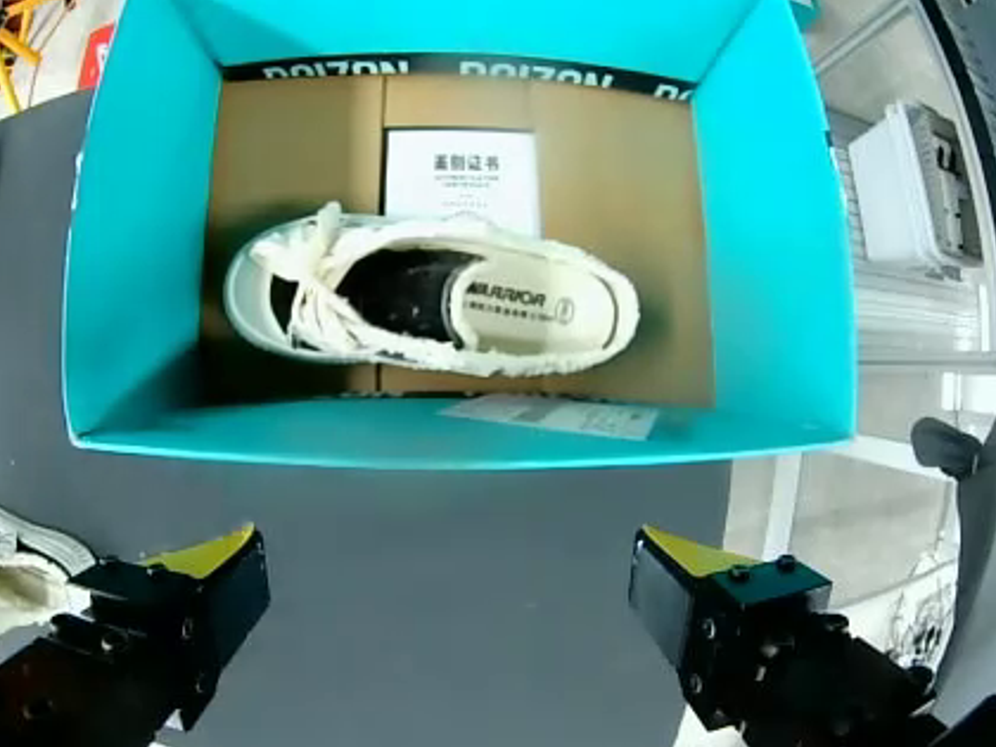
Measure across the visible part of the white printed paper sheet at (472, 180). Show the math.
Real size ≈ 11.1 cm
Edges: (385, 177), (537, 183)
Size in pixels = √((537 - 385)² + (183 - 177)²) = 152 px
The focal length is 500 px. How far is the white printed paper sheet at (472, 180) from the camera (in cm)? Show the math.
Distance = focal length · real size / size in pixels = 500 · 11.1 / 152 = 36.5 cm
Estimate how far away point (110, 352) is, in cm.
22.9
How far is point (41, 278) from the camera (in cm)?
34.5
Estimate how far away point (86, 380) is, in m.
0.207
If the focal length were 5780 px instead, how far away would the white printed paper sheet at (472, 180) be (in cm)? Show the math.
Distance = focal length · real size / size in pixels = 5780 · 11.1 / 152 = 422.1 cm
